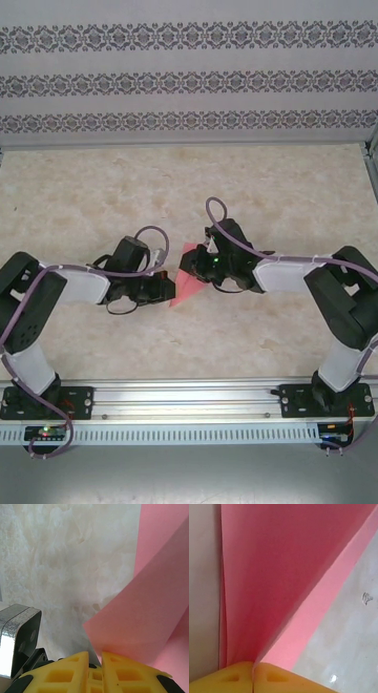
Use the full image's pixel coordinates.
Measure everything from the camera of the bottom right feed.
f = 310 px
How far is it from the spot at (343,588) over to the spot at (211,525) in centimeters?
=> 7.5
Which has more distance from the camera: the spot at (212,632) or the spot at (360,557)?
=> spot at (360,557)
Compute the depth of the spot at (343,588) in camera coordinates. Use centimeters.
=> 13.3
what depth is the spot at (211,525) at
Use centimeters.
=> 7.4
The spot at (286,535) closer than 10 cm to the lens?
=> yes
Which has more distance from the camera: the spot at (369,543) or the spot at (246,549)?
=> spot at (369,543)
